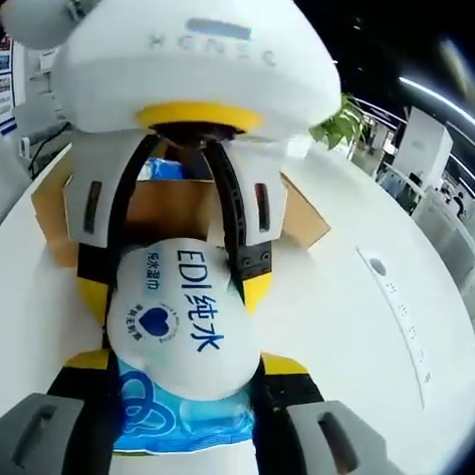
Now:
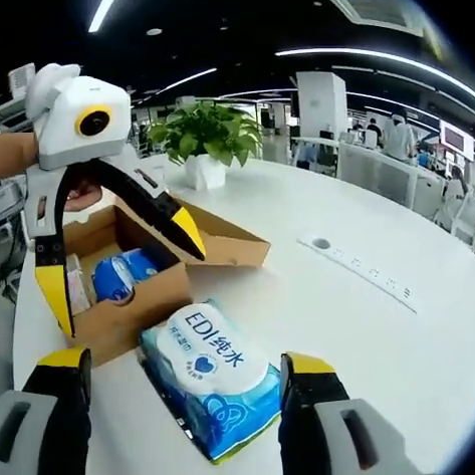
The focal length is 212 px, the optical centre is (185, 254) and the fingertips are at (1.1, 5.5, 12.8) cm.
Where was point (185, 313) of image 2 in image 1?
[183, 245]
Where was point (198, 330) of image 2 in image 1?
[183, 272]
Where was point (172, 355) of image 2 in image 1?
[124, 285]
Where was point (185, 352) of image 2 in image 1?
[144, 290]
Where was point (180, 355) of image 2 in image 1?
[135, 291]
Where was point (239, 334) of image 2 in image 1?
[237, 310]
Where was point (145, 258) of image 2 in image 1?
[179, 172]
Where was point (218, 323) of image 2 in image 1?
[217, 279]
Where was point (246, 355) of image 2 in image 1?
[226, 346]
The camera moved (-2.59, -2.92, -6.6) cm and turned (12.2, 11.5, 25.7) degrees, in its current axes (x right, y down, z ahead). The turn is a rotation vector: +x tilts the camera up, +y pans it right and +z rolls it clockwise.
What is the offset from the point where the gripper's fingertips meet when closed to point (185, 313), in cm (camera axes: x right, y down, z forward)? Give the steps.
Match in image 1: (183, 245)
Lens distortion: small
Corrected for the turn = (183, 245) rotated by (-12.2, -11.5, -25.7) degrees = (147, 301)
Disparity in x = 147 - 185 = -38 px
Pixels from centre = 147 - 185 = -38 px
Depth = (focal length * move right - pixels from centre * move ahead) / disparity = (212 * (-2.59) - (-38) * (-6.6)) / (-38) = (-549.08 - 250.8) / (-38) = -799.88 / (-38) = 21.0 cm
Right of the camera ≈ 0.0 cm
Down from the camera ≈ 6.1 cm
Offset = (right, down, depth) - fingertips = (0.0, 6.1, 21.0) - (1.1, 5.5, 12.8) = (-1.1, 0.6, 8.2) cm
Between the fingers? no
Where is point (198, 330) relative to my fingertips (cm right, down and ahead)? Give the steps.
Match in image 1: (183, 272)
Lens distortion: small
Corrected for the turn = (183, 272) rotated by (-12.2, -11.5, -25.7) degrees = (159, 327)
Disparity in x = 159 - 198 = -39 px
Pixels from centre = 159 - 185 = -26 px
Depth = (focal length * move right - pixels from centre * move ahead) / disparity = (212 * (-2.59) - (-26) * (-6.6)) / (-39) = (-549.08 - 171.6) / (-39) = -720.68 / (-39) = 18.5 cm
Right of the camera ≈ 1.2 cm
Down from the camera ≈ 7.0 cm
Offset = (right, down, depth) - fingertips = (1.2, 7.0, 18.5) - (1.1, 5.5, 12.8) = (0.1, 1.5, 5.7) cm
Between the fingers? no
